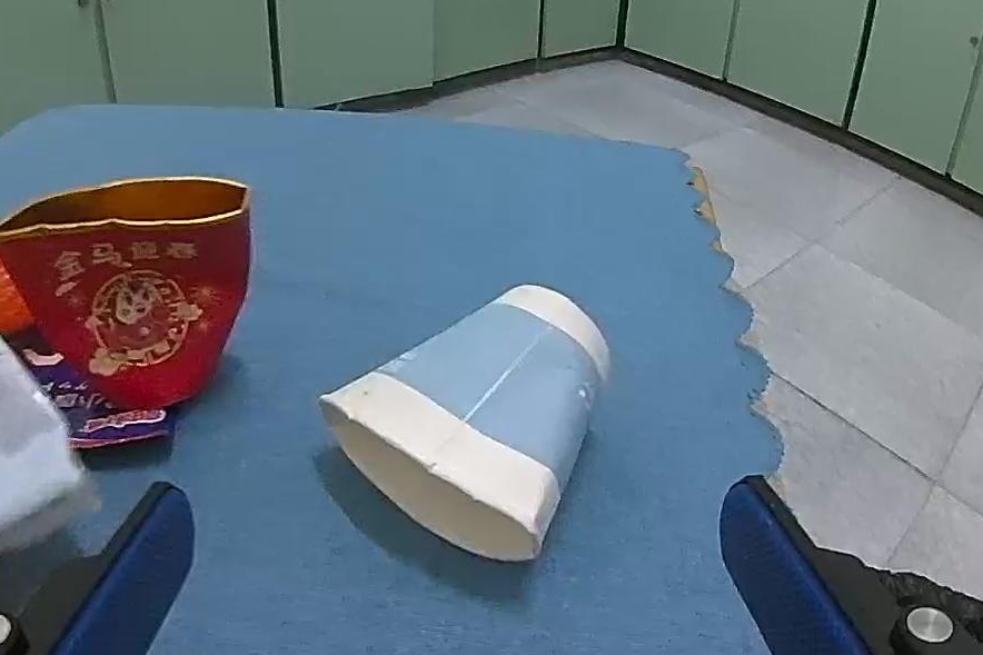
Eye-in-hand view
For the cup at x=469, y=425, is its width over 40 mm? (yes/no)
Yes.
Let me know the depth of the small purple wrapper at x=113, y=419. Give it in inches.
9.0 in.
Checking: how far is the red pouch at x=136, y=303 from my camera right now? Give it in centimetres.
23.2 cm.
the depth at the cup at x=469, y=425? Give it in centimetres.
19.1 cm.
